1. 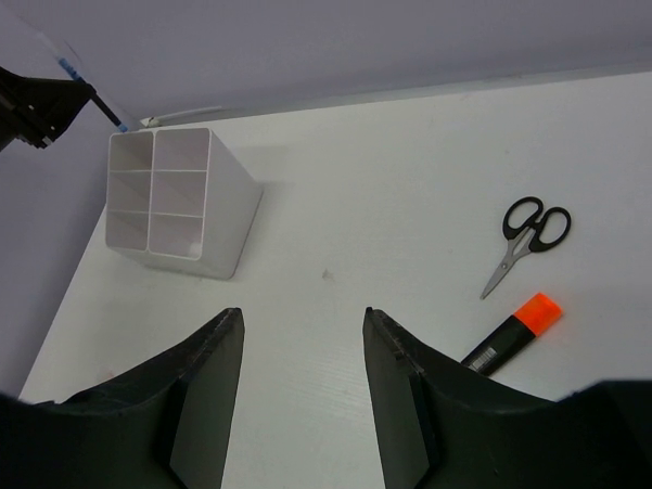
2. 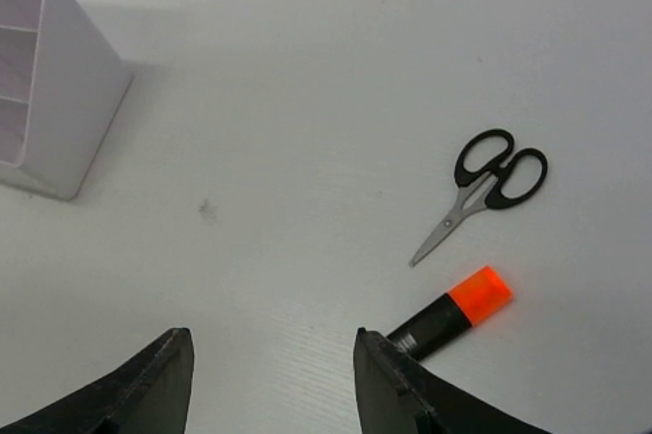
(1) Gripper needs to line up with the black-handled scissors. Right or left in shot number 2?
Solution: right
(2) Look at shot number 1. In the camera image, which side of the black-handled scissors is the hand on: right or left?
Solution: left
